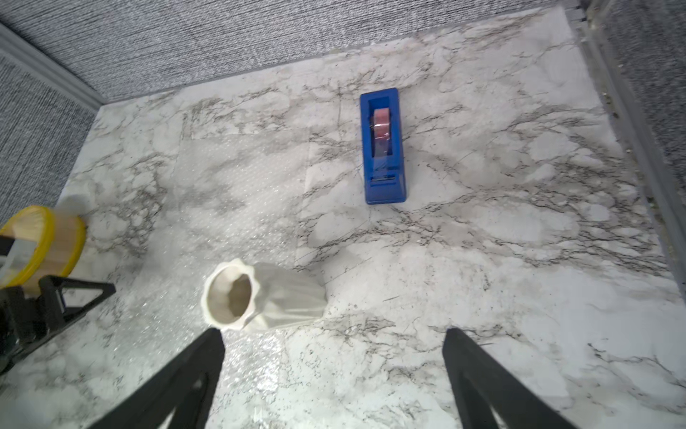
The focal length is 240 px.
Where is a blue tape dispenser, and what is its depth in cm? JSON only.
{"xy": [379, 106], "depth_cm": 37.5}
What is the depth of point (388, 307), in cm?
32.5
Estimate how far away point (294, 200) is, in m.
0.422
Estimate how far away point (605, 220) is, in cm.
29.8
